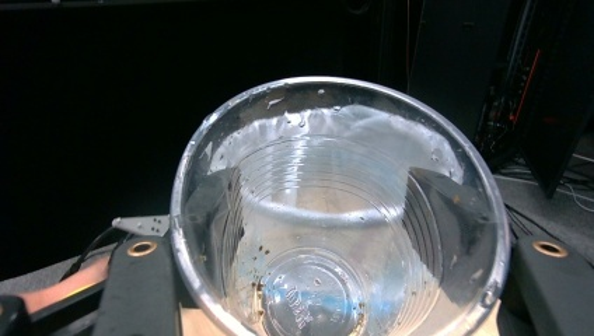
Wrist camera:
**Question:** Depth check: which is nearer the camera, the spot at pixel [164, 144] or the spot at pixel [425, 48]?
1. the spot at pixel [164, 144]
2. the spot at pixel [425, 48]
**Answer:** 1

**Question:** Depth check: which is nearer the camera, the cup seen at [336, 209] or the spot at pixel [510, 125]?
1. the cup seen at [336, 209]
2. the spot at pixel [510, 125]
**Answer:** 1

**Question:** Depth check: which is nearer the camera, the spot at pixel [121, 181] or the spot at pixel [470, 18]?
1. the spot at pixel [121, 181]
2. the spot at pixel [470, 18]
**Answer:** 1

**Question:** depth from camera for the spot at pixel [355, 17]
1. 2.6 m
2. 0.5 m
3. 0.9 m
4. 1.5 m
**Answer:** 4

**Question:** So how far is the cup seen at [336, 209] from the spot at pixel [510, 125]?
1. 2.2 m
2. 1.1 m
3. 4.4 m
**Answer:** 1

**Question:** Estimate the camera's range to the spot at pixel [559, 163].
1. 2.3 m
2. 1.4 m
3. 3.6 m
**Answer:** 2

